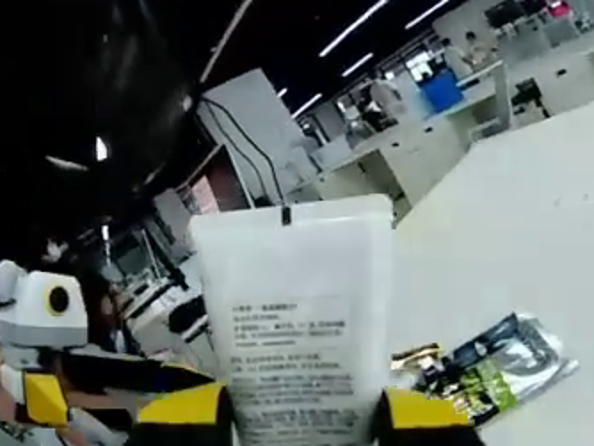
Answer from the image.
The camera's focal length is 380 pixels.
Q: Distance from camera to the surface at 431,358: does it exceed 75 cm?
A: no
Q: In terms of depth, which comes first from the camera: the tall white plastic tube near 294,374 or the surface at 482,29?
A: the tall white plastic tube near 294,374
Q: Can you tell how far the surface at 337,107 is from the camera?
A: 574.1 cm
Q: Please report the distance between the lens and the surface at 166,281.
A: 160.1 cm
